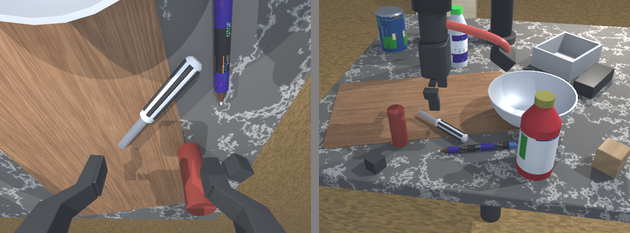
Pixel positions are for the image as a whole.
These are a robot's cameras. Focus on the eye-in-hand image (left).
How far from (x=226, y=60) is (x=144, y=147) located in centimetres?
14.1

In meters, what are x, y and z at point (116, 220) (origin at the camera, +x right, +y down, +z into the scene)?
(-0.510, 1.375, 2.268)

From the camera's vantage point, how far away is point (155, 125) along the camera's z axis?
0.203 meters

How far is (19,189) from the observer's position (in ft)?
0.932

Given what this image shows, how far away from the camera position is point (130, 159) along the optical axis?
24.0cm

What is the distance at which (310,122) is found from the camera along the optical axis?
1.283m

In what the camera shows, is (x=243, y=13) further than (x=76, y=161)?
No

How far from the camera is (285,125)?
129.7cm

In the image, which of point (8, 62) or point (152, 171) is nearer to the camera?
point (8, 62)

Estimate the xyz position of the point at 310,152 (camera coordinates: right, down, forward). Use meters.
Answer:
(1.347, 0.310, 1.491)

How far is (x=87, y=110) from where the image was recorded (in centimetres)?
18.8

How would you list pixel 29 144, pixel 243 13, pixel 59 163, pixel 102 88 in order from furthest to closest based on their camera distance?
pixel 59 163, pixel 29 144, pixel 102 88, pixel 243 13

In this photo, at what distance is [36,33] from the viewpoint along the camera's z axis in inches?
5.55

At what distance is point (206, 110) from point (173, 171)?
0.384ft

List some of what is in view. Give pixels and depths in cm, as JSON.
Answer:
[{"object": "block", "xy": [237, 168], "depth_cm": 22.2}, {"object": "screwdriver", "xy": [164, 96], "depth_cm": 15.9}, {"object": "cylinder", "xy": [193, 180], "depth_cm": 17.8}, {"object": "marker", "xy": [222, 46], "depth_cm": 13.9}]

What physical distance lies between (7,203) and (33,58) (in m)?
0.306

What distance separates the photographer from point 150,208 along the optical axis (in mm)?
331

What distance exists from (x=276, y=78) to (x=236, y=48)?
2.21 inches
